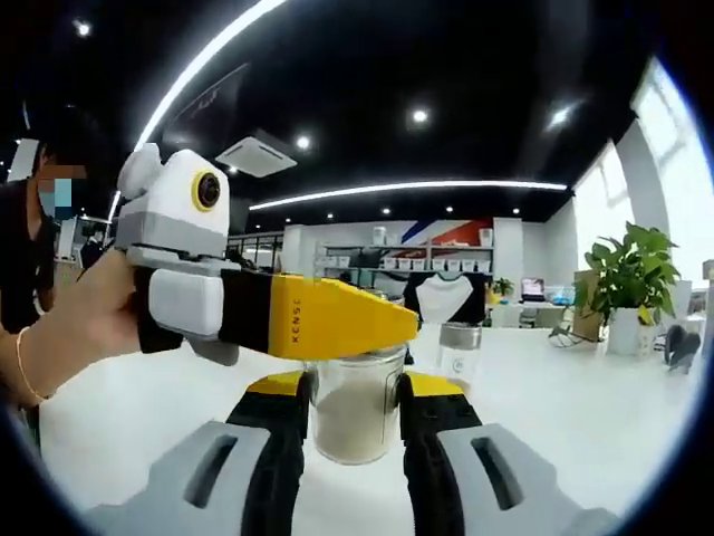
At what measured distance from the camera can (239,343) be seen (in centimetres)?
6.9

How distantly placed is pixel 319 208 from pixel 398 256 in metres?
2.250

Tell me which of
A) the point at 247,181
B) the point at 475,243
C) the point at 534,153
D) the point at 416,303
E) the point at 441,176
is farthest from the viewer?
the point at 475,243

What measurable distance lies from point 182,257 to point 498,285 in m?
3.283

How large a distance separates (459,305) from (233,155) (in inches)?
128.88

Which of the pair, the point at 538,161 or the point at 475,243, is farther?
the point at 475,243

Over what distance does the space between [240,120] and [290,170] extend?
1542 millimetres

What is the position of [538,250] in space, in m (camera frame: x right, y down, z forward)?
(3.975, -0.374, 3.923)

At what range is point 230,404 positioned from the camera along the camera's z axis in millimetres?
233

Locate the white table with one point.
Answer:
[581,413]

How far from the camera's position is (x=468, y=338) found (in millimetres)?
240

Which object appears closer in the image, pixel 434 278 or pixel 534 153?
pixel 434 278

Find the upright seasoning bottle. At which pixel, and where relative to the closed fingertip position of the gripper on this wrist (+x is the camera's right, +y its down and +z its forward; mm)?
(355, 415), offset (-11, 9, -40)

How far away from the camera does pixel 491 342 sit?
2.116 ft

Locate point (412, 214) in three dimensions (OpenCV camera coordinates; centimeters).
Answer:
(141.9, -129.2, 551.6)

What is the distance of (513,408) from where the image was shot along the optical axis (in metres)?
0.232

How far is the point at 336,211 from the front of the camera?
5713mm

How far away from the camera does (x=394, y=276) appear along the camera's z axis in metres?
5.253

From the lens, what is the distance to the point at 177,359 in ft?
1.044
